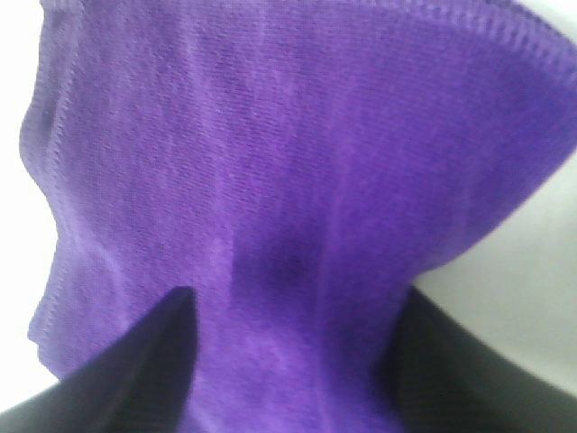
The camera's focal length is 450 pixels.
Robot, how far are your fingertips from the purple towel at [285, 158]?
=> 1.7 in.
